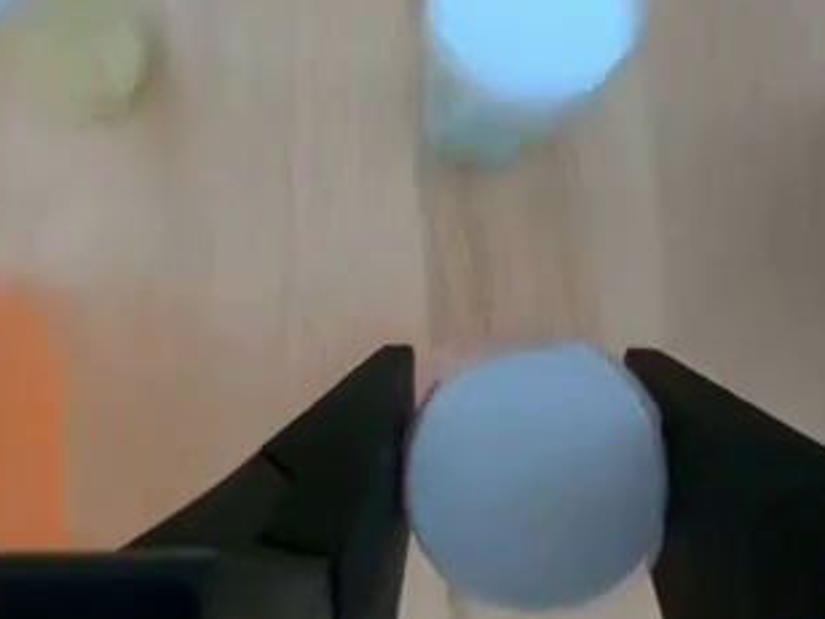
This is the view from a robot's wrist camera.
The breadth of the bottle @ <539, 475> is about 0.026 metres.
